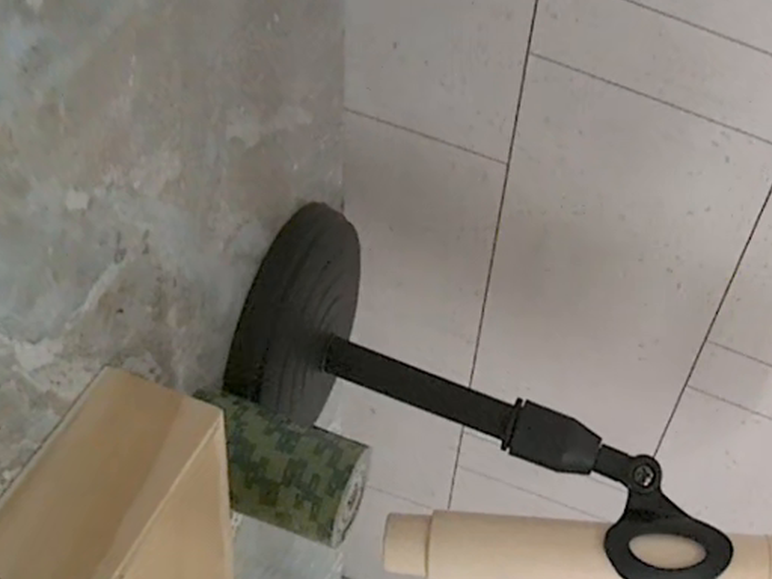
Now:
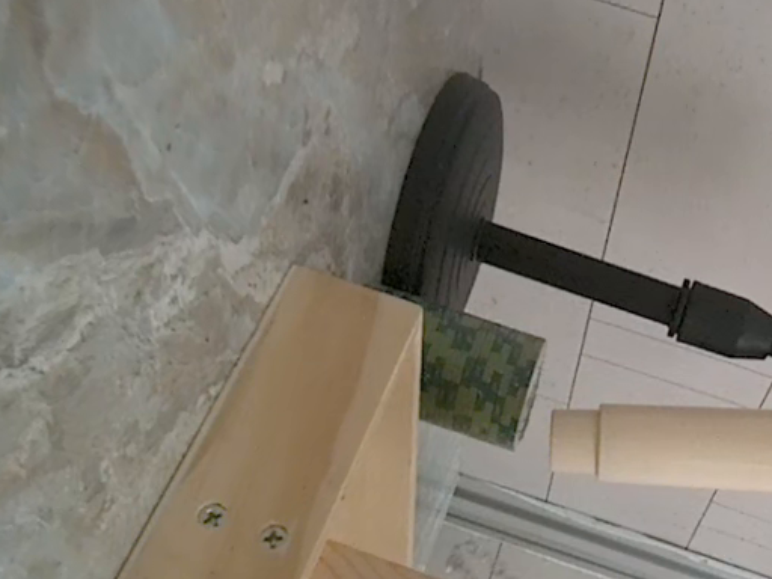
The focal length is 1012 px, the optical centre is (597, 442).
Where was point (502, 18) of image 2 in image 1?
[366, 156]
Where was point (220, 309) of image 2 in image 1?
[16, 402]
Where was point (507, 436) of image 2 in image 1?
[325, 534]
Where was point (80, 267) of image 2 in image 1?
out of view
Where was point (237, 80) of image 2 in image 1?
[27, 204]
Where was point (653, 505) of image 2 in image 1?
out of view
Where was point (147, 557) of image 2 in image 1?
out of view
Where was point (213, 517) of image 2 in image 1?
out of view
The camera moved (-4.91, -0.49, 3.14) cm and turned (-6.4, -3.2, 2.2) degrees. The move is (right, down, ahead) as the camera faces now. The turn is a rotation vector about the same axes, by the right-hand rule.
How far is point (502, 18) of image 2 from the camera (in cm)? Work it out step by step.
In image 1: (366, 156)
Lens distortion: small, but non-square pixels can throw off triangulation
Estimated depth ≈ 45.4 cm
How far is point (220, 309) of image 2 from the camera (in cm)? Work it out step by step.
In image 1: (16, 402)
Lens distortion: small, but non-square pixels can throw off triangulation
Estimated depth ≈ 23.1 cm
